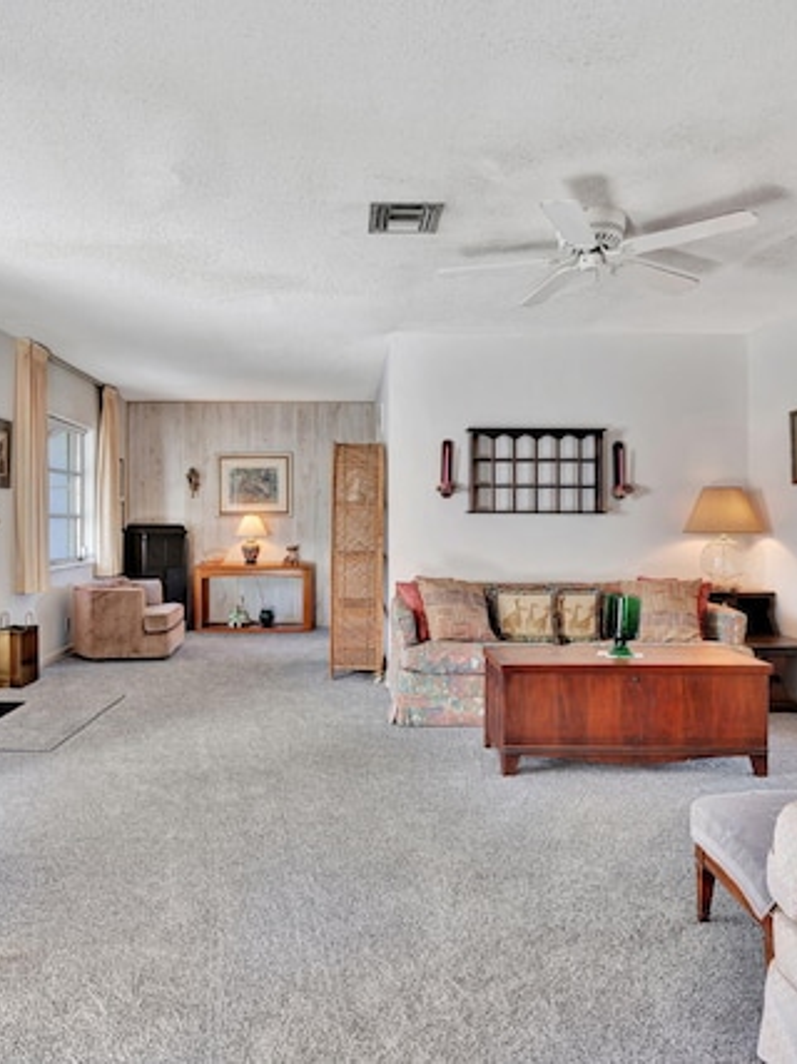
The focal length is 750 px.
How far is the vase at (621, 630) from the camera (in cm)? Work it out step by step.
Edge pixels: (625, 593), (623, 658)
Actual span ≈ 32.7 cm
Span in pixels = √((625 − 623)² + (658 − 593)²) = 65 px
Distance from the camera = focal length × actual span / span in pixels = 750 × 32.7 / 65 = 377.3 cm
